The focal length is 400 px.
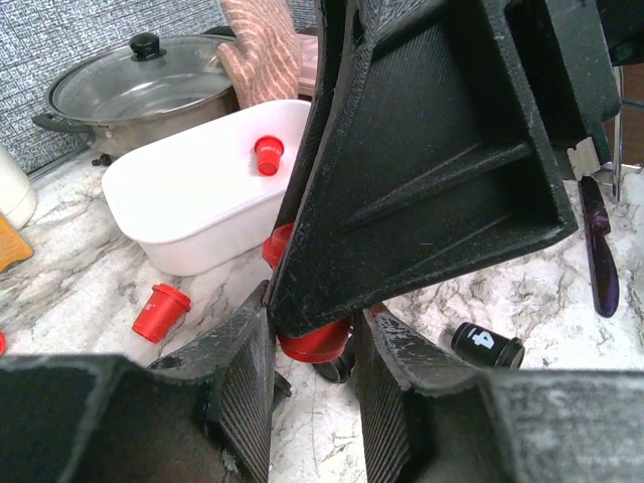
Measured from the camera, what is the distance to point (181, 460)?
0.198ft

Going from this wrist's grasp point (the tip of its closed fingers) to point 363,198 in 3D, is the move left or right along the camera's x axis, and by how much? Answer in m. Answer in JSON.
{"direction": "right", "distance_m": 0.017}

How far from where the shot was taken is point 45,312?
355 millimetres

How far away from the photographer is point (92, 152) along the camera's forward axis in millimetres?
543

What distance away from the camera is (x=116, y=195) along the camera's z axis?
38.4 centimetres

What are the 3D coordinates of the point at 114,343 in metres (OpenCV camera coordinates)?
(-0.173, 0.084, 0.326)

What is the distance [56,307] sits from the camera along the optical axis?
0.36m

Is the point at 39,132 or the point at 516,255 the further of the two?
the point at 39,132

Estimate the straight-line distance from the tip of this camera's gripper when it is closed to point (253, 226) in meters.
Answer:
0.22

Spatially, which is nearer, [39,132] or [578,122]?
[578,122]

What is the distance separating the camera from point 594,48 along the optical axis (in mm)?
88

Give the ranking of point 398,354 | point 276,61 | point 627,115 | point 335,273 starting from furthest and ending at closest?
point 276,61
point 627,115
point 335,273
point 398,354

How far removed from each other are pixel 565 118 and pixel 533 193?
0.067ft

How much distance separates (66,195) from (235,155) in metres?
0.21

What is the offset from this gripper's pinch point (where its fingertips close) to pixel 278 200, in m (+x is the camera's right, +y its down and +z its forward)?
(-0.033, -0.056, 0.207)

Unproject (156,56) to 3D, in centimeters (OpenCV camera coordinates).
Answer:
(-21.5, -24.2, 50.7)

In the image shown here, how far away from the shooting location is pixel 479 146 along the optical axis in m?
0.10

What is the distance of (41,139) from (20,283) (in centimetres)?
28.2

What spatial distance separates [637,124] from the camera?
365mm

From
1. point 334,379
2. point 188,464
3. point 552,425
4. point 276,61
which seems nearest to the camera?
point 552,425

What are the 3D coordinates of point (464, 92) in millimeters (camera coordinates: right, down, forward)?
(34, -36, 93)

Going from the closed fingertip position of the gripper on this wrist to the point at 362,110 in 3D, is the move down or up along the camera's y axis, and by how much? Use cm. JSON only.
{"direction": "up", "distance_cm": 5.0}

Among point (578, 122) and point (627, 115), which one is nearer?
point (578, 122)

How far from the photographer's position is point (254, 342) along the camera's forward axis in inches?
4.23

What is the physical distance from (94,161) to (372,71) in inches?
21.05

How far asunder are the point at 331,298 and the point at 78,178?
0.51 meters

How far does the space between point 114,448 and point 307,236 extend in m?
0.07
